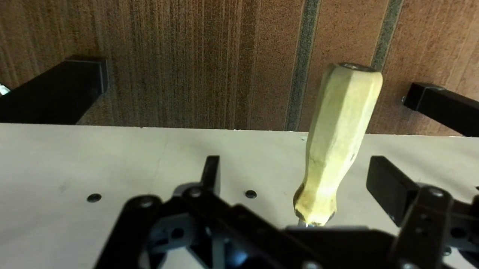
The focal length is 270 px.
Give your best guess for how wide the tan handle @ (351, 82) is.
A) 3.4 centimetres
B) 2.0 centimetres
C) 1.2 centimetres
A) 3.4 centimetres

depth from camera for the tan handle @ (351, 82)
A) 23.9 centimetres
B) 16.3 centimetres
B) 16.3 centimetres

